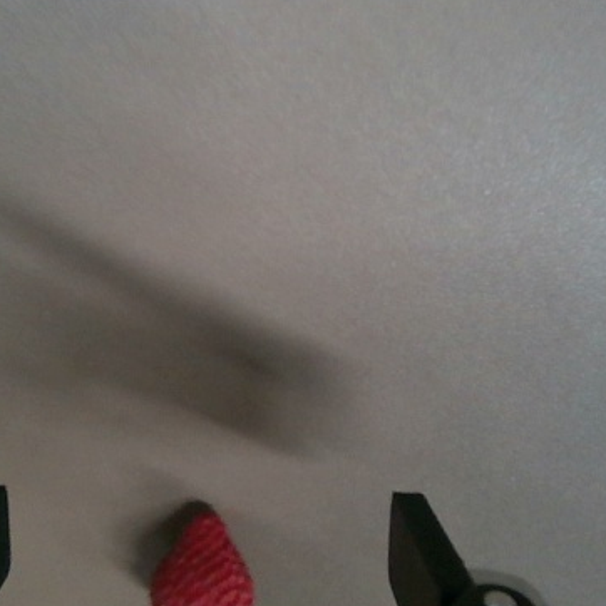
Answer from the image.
Query: In the wrist camera's image, what's the vertical gap between the red strawberry and the gripper's pointing direction, in cm?
Result: 2.3 centimetres down relative to the gripper axis.
Query: In the left-right direction, how far is the red strawberry from the fingers, in cm?
Result: Should be 0.1 centimetres to the left.
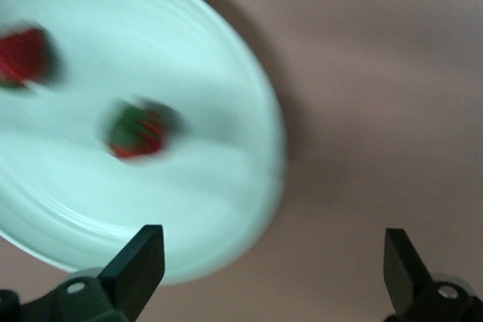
Query: In the wrist camera's image, what's the vertical gap between the plate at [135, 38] and the gripper's pointing direction, in cm?
Result: 9.6 centimetres up relative to the gripper axis.
Query: In the left-right direction, how far is the strawberry at [16, 55] from the fingers, in cm?
Result: Should be 13.5 centimetres to the left.
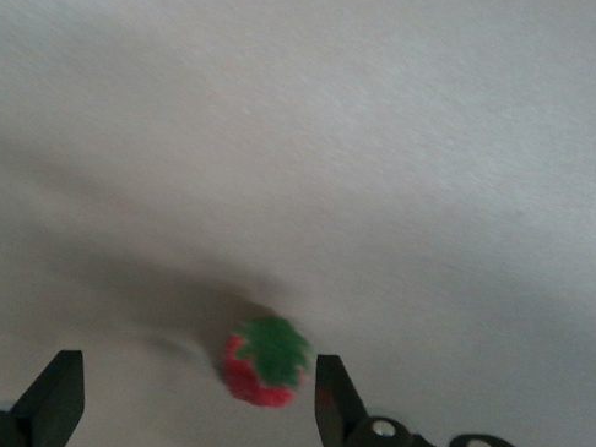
Query: In the wrist camera's image, what's the vertical gap between the strawberry and the gripper's pointing direction, in cm?
Result: 1.1 centimetres up relative to the gripper axis.
Query: In the left-right direction, how far is the strawberry from the fingers, in cm?
Result: Should be 2.4 centimetres to the right.
